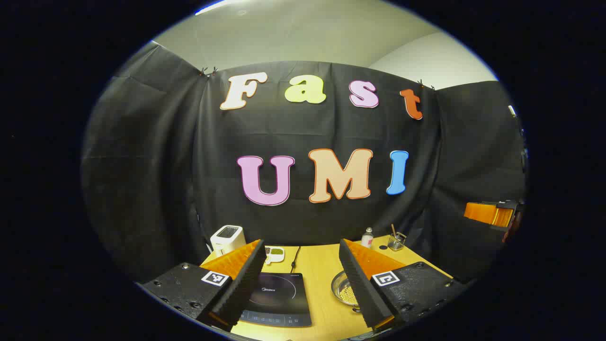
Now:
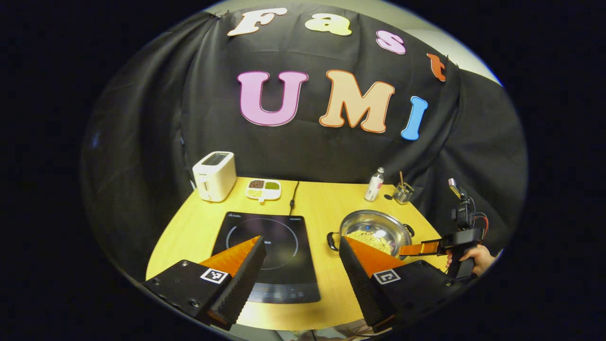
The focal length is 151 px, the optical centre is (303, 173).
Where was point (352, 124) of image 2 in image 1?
[338, 196]
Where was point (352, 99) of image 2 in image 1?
[334, 174]
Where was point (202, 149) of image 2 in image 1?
[215, 221]
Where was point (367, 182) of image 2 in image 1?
[360, 239]
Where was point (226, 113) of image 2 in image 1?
[231, 192]
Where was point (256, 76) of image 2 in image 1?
[252, 160]
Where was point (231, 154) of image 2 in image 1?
[240, 228]
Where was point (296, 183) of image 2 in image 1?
[297, 249]
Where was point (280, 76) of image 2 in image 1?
[271, 160]
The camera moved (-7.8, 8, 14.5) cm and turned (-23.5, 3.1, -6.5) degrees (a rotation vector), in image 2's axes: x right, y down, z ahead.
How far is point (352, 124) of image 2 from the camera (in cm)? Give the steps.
Same point in image 1: (338, 196)
Lens distortion: too large to triangulate
Depth: about 64.1 cm
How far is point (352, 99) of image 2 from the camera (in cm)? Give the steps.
Same point in image 1: (334, 174)
Lens distortion: too large to triangulate
Depth: about 58.6 cm
